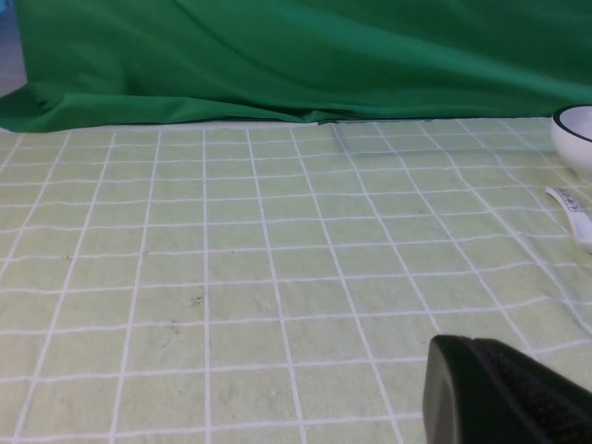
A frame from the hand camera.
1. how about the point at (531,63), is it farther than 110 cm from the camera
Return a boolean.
False
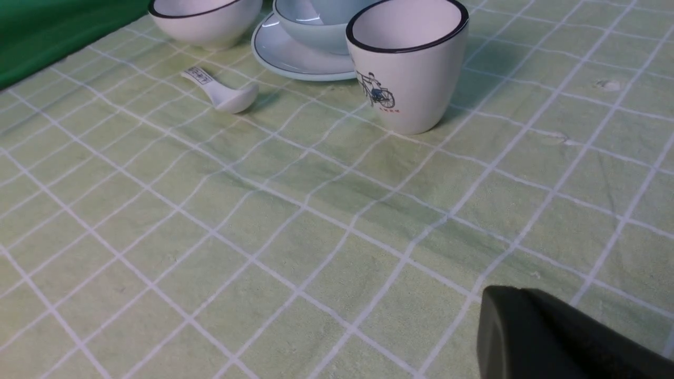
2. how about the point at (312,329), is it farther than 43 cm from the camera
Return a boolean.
False
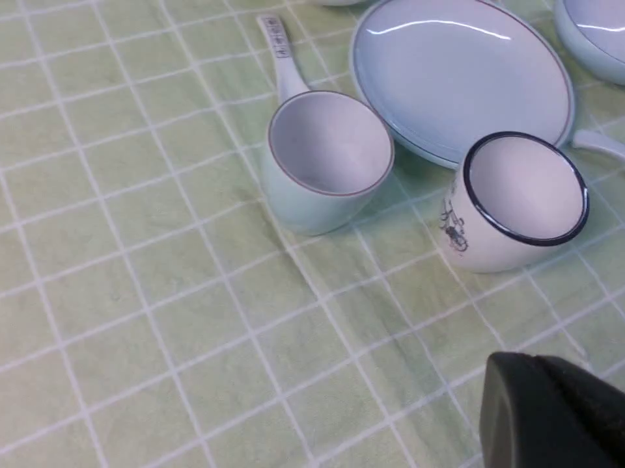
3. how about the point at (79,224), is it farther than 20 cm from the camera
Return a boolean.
True
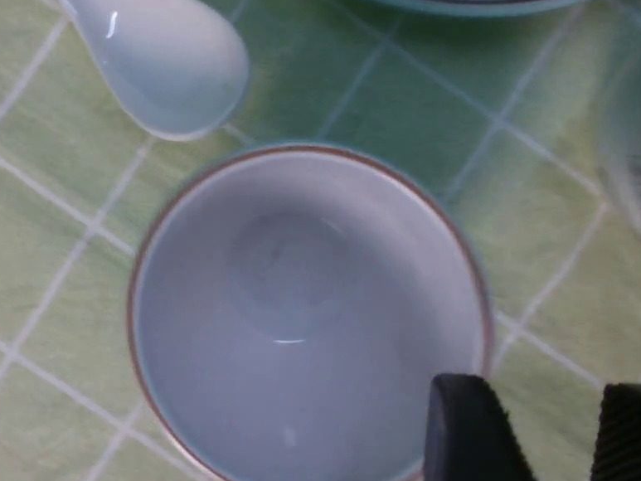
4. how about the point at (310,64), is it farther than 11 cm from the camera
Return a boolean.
True
